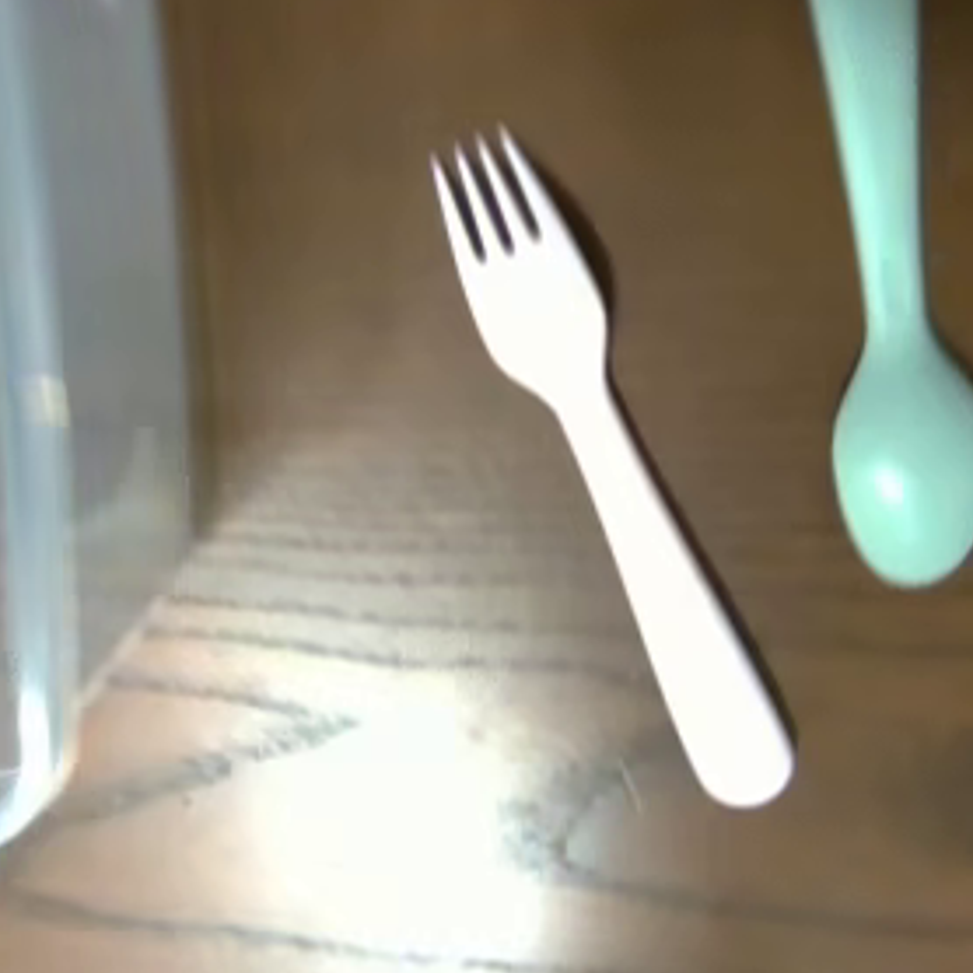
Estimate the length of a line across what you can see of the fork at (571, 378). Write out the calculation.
Real size ≈ 15.8 cm
Endpoints: (459, 149), (775, 793)
Size in the image = sqrt((775 - 459)^2 + (793 - 149)^2) = 717 px
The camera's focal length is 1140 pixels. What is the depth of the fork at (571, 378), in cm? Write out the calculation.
Depth = focal length * real size / size in the image = 1140 * 15.8 / 717 = 25.1 cm
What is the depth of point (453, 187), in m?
0.24
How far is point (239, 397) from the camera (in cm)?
25.2
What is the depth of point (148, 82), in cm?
23.9
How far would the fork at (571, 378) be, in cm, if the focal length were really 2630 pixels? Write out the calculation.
Depth = focal length * real size / size in the image = 2630 * 15.8 / 717 = 58.0 cm
